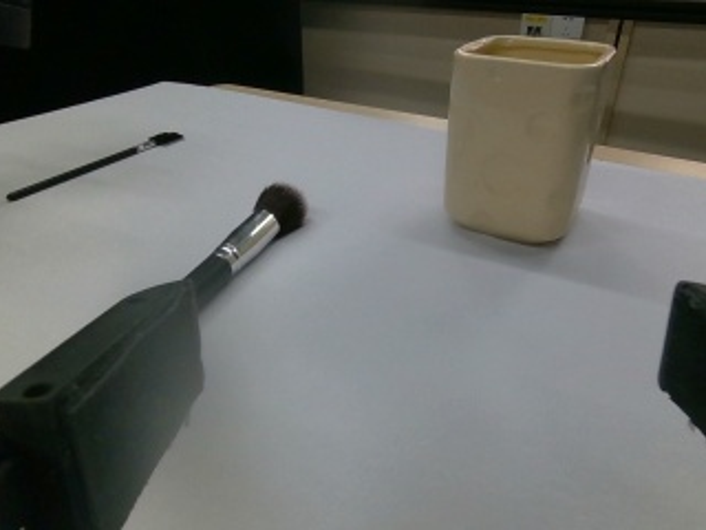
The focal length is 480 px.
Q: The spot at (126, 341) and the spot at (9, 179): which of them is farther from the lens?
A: The spot at (9, 179).
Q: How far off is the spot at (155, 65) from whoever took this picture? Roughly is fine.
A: 127 centimetres.
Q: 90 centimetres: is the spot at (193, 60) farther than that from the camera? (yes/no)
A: Yes.
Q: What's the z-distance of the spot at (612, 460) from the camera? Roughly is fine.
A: 17 centimetres.
